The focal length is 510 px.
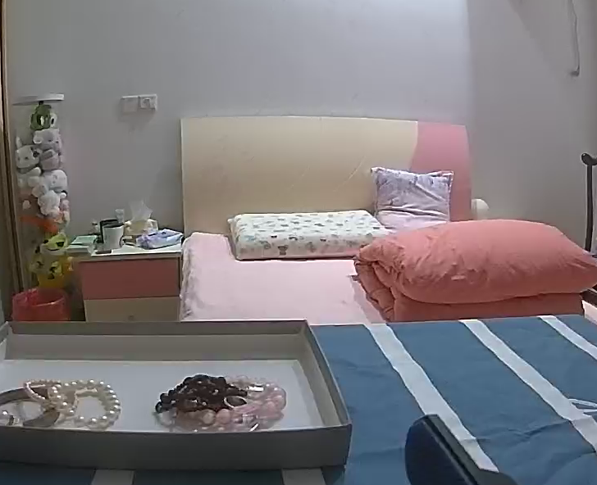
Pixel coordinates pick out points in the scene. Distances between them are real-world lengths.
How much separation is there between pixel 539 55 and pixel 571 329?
8.698 ft

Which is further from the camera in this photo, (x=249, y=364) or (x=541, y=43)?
(x=541, y=43)

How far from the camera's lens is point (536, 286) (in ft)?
4.46

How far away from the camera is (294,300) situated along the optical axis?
1.59 meters

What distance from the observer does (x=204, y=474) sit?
1.030ft

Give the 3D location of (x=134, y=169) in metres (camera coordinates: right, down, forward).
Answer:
(-0.780, -0.361, 2.338)

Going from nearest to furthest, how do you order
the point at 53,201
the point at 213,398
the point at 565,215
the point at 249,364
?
the point at 213,398 < the point at 249,364 < the point at 53,201 < the point at 565,215

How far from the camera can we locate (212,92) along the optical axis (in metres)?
2.35

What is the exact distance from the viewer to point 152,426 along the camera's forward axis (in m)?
0.37

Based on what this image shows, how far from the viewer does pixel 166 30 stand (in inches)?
88.51

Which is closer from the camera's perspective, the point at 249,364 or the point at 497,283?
the point at 249,364

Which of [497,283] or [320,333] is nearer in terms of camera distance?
[320,333]

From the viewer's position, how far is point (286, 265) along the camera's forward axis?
1.96 m

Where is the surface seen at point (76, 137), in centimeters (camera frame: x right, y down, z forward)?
(-105.5, -53.2, 224.7)

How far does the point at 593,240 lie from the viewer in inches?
98.15

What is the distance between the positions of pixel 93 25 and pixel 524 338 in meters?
2.35

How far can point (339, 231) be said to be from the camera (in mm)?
2124

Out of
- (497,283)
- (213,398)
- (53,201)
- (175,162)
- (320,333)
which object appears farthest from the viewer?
(175,162)

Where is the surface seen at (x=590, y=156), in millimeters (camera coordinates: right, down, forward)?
(1577, -475, 2346)

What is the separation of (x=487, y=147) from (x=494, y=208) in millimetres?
345

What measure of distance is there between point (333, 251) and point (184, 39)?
124.5cm

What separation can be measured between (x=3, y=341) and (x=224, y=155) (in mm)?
1956

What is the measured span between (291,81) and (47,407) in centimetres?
226.1
